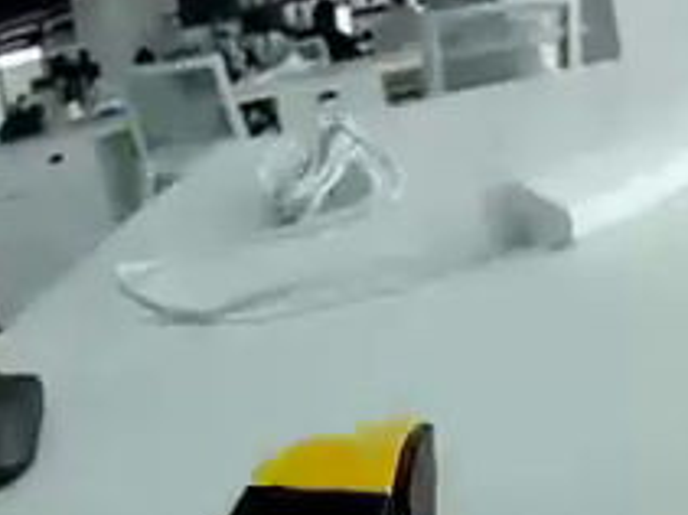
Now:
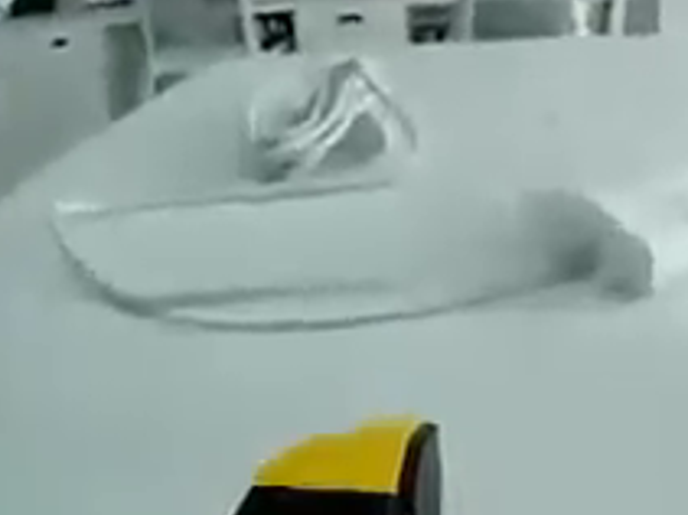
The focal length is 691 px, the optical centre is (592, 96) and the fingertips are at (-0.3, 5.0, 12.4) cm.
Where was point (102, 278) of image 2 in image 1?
[169, 307]
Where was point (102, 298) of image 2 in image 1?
[172, 317]
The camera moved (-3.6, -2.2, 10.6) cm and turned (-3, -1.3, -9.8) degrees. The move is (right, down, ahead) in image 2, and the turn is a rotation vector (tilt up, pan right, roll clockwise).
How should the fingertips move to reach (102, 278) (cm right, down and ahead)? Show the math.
Match in image 1: (169, 307)
Lens distortion: too large to triangulate
Depth ≈ 25.3 cm
Right of the camera ≈ -22.7 cm
Down from the camera ≈ 8.4 cm
From the fingertips = (right, down, depth) − fingertips = (-22.7, 8.4, 25.3) − (-0.3, 5.0, 12.4) = (-22.4, 3.4, 12.9) cm
If I closed now, would that point be between the fingertips? no
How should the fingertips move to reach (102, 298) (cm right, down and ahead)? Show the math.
Match in image 1: (172, 317)
Lens distortion: too large to triangulate
Depth ≈ 24.2 cm
Right of the camera ≈ -21.9 cm
Down from the camera ≈ 9.0 cm
From the fingertips = (right, down, depth) − fingertips = (-21.9, 9.0, 24.2) − (-0.3, 5.0, 12.4) = (-21.6, 4.0, 11.8) cm
If I closed now, would that point be between the fingertips? no
